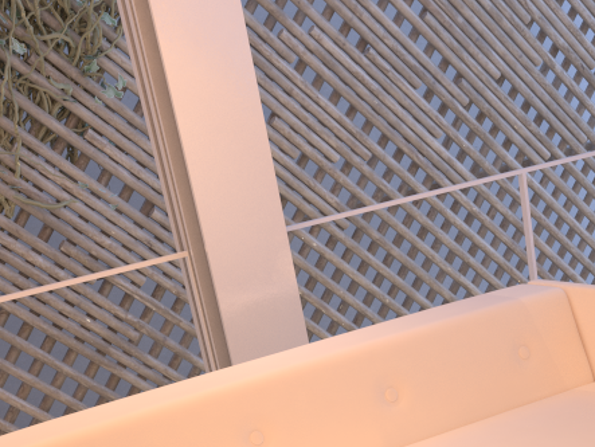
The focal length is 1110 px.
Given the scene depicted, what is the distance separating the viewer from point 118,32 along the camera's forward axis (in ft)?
11.6

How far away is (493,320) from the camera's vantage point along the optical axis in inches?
68.1

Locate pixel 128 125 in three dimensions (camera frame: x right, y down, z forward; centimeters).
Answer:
(-50, -26, 356)

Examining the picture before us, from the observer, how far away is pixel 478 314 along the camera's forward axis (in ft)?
5.67

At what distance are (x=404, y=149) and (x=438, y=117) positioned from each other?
7.0 inches

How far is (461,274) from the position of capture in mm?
4210

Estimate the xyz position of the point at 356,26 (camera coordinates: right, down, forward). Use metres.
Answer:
(0.20, -0.60, 3.98)

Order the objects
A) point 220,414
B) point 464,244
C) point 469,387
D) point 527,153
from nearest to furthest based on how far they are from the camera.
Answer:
point 220,414, point 469,387, point 527,153, point 464,244

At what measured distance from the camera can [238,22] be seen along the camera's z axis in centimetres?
195

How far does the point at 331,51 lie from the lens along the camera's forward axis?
3927 millimetres

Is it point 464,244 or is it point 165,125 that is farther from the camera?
point 464,244

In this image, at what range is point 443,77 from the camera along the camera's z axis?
4.16m

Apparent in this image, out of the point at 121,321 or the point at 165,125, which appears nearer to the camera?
the point at 165,125

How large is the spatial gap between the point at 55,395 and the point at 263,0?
1.38 metres

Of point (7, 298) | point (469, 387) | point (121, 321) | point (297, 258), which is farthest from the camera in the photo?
point (297, 258)

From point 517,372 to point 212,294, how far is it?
586 millimetres

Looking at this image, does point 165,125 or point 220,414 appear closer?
point 220,414

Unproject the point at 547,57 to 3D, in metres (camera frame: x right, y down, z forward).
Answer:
(0.93, -0.58, 4.41)

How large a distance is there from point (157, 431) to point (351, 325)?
2479 mm

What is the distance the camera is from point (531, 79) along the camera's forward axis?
436cm

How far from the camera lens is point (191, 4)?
192 cm

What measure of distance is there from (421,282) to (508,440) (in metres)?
2.68

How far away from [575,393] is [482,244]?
2.59 meters
